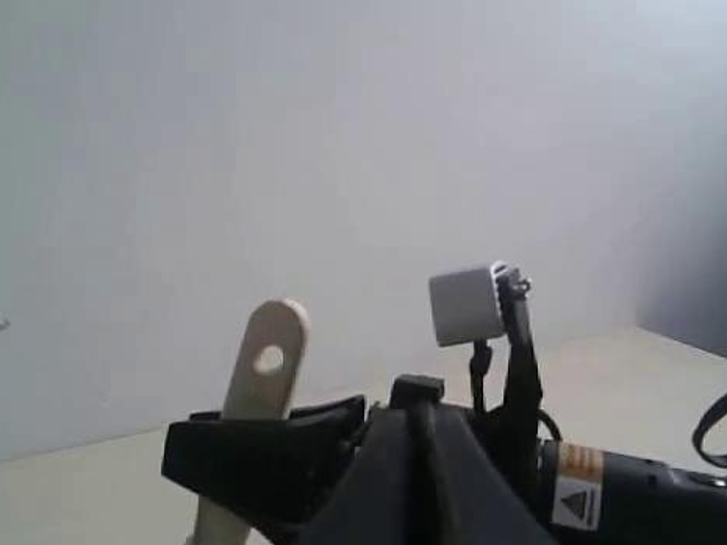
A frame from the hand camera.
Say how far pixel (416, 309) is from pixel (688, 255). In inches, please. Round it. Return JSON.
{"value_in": 19}

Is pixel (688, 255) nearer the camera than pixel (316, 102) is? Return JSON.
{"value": false}

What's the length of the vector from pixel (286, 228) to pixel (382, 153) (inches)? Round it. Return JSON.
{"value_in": 5}

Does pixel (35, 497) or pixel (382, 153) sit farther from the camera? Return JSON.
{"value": "pixel (382, 153)"}

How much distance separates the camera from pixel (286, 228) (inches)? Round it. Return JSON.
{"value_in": 29}

